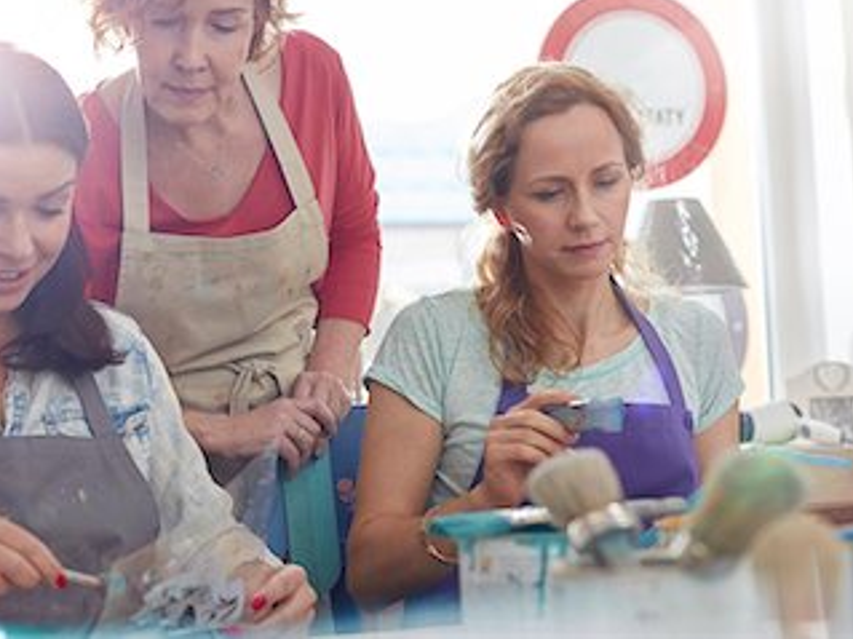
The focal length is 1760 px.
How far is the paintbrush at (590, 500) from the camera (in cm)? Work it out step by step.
Opposite edges: (559, 453), (615, 565)
Actual span across the line of sight ≈ 5.2 cm
Apparent span = √((615 − 559)² + (565 − 453)²) = 125 px
Depth = focal length × actual span ÷ apparent span = 1760 × 5.2 ÷ 125 = 73.2 cm
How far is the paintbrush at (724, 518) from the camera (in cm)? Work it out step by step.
Opposite edges: (648, 563), (783, 455)
Actual span across the line of sight ≈ 6.7 cm
Apparent span = √((783 − 648)² + (563 − 455)²) = 173 px
Depth = focal length × actual span ÷ apparent span = 1760 × 6.7 ÷ 173 = 68.2 cm
